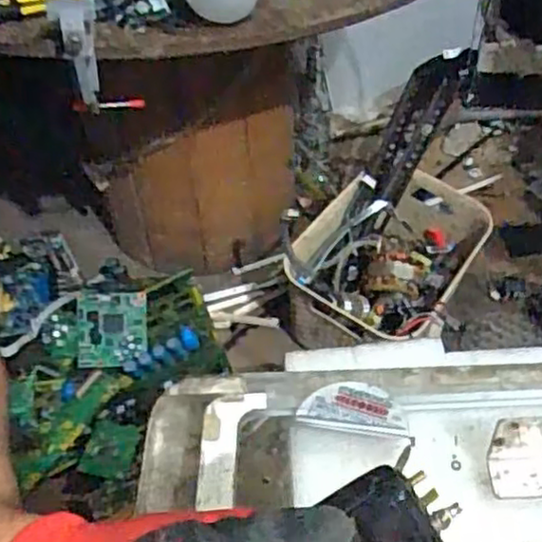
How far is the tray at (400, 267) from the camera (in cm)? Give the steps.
Edge pixels: (431, 175), (341, 332)
Actual size ≈ 25.2 cm
Apparent size = sqrt((431 - 341)^2 + (332 - 175)^2) = 181 px
Focal length ≈ 700 px
Distance from the camera = focal length * actual size / apparent size = 700 * 25.2 / 181 = 97.5 cm
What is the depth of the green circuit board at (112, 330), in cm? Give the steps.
Edge pixels: (111, 291), (111, 368)
Actual size ≈ 9.8 cm
Apparent size = 368 - 291 = 77 px
Distance from the camera = focal length * actual size / apparent size = 700 * 9.8 / 77 = 89.1 cm
